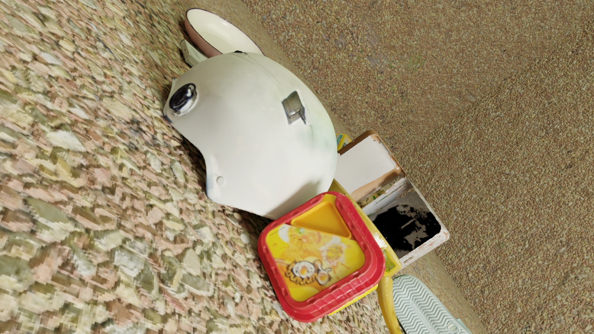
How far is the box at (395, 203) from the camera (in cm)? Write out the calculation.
Opposite edges: (337, 134), (425, 254)
Real size ≈ 28.6 cm
Apparent size = √((425 − 337)² + (254 − 134)²) = 149 px
Focal length ≈ 430 px
Depth = focal length × real size ÷ apparent size = 430 × 28.6 ÷ 149 = 82.5 cm
